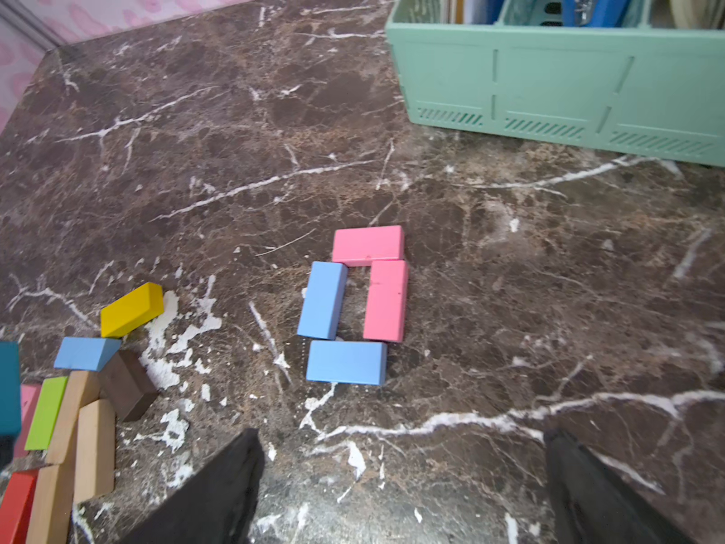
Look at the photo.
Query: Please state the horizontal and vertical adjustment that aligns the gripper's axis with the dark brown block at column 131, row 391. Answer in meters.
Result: left: 0.247, then down: 0.125
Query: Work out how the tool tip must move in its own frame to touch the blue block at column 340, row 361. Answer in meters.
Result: left: 0.049, then down: 0.075, then forward: 0.120
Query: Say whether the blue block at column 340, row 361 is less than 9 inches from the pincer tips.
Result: Yes
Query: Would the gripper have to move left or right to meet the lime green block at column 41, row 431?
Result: left
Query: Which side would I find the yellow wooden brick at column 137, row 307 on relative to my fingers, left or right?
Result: left
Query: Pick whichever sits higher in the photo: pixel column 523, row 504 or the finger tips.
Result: The finger tips
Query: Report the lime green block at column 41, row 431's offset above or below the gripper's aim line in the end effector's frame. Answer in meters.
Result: down: 0.166
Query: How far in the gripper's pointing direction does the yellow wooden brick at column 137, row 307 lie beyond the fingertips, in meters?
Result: 0.193
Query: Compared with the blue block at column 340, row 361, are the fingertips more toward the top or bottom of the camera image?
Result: Bottom
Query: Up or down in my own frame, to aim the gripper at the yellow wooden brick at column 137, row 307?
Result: down
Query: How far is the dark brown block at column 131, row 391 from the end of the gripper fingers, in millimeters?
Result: 309
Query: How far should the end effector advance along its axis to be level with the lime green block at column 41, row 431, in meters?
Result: 0.129
